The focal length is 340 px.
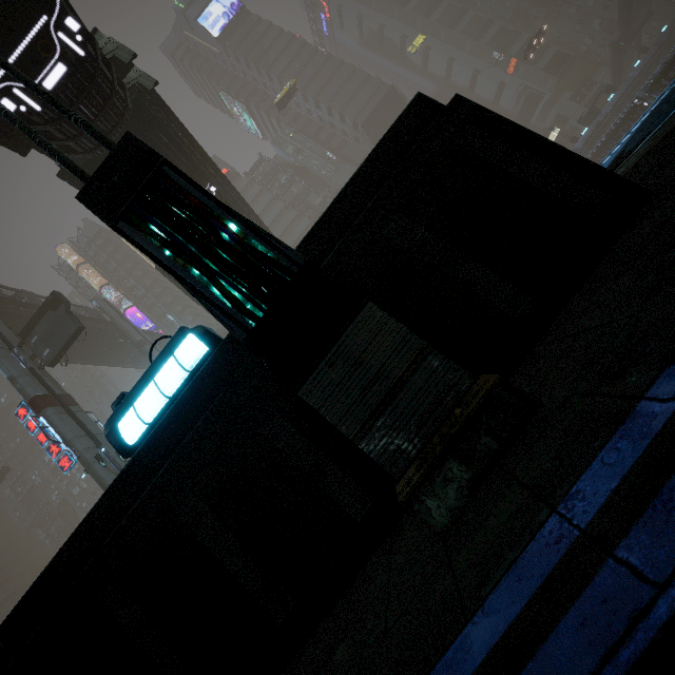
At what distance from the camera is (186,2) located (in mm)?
66062

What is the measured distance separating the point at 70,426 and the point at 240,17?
8384 cm

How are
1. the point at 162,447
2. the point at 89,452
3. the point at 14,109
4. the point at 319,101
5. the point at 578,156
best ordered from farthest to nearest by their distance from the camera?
the point at 319,101, the point at 89,452, the point at 14,109, the point at 162,447, the point at 578,156

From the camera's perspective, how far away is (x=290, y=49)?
63906 millimetres

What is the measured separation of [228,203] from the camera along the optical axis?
22.0 metres

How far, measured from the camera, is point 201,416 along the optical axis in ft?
9.46

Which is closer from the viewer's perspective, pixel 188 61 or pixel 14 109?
pixel 14 109

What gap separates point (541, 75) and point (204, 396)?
88.0 m

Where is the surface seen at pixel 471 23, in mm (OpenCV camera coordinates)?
(26895, -62754, 67500)

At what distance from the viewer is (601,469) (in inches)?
36.6

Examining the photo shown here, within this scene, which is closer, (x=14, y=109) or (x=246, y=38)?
(x=14, y=109)

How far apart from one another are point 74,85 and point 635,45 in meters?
70.0

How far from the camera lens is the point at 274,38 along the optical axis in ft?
212

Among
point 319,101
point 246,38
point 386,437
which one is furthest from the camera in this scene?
point 246,38

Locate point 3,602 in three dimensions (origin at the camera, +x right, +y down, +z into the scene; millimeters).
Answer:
(-63671, 50595, 64375)

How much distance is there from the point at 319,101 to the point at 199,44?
34752 mm

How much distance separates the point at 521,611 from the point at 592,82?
93.3 m

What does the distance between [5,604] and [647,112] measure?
105 m

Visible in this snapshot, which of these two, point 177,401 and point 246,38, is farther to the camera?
point 246,38

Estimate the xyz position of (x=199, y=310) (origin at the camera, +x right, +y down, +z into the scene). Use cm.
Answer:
(-2743, -536, 6725)

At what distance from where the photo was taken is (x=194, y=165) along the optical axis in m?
19.1

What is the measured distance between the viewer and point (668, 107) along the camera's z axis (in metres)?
5.00

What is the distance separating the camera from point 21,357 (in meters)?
20.8
